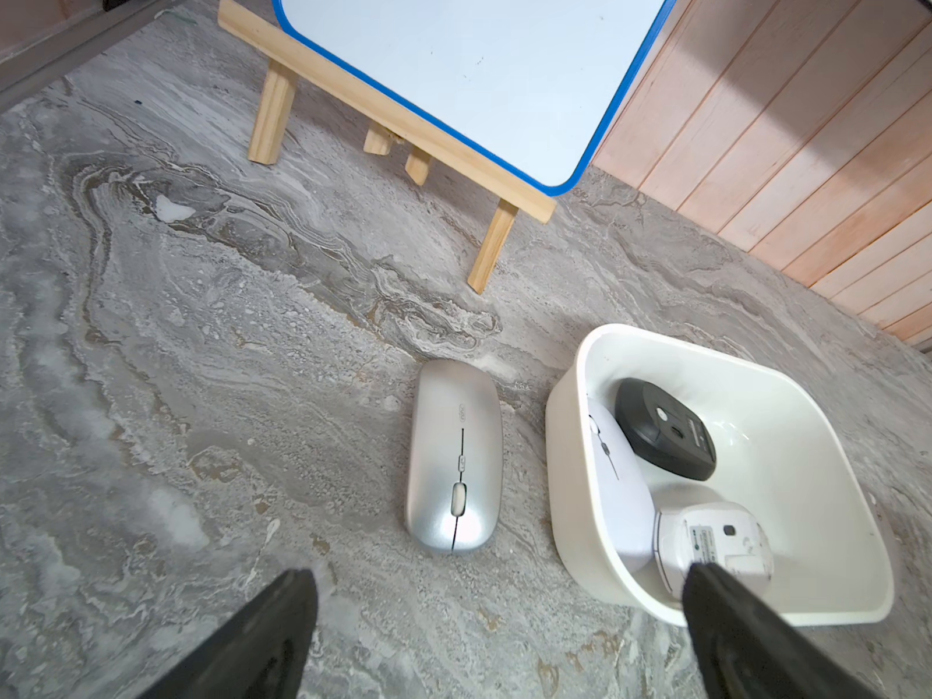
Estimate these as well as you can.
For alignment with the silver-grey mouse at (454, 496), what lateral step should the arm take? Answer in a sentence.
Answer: To line the gripper up with the silver-grey mouse at (454, 496), it needs to move 2.5 centimetres to the left.
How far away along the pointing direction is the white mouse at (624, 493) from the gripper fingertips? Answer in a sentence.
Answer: In the gripper's forward direction, the gap from the tips to the white mouse at (624, 493) measures 12.6 centimetres.
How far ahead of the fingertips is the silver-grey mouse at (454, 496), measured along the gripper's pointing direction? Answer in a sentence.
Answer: Moving straight along its axis, the tool tip reaches the level of the silver-grey mouse at (454, 496) after 9.5 centimetres.
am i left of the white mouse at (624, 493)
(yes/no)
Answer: yes
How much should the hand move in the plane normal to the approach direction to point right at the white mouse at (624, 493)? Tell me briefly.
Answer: You'd move 8.0 centimetres to the right and 9.9 centimetres down.
